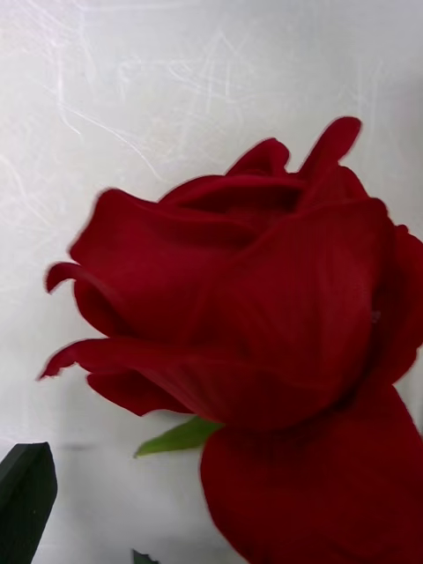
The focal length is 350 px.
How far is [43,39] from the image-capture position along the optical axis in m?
0.117

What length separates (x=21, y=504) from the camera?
8.5 centimetres

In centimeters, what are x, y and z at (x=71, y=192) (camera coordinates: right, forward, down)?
(-4.7, 11.7, -3.0)

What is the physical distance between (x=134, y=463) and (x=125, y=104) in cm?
12.2

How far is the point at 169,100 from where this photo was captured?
0.118 m

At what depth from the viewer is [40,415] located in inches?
4.56

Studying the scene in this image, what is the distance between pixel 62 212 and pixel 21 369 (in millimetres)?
55

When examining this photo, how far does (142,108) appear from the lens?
0.385 ft

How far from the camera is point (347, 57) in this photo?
4.69 inches

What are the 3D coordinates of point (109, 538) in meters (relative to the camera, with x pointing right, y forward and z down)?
(-0.034, 0.116, 0.087)

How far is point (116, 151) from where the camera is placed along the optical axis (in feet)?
0.384

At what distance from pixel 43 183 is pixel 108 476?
0.334ft

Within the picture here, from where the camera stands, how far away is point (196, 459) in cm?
11.7

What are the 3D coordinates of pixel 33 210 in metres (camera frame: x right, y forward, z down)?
(-0.060, 0.116, -0.024)

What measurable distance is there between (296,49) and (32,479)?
156 millimetres

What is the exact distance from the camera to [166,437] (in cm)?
11.6

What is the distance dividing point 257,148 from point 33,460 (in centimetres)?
11.4

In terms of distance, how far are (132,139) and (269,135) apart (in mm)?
47
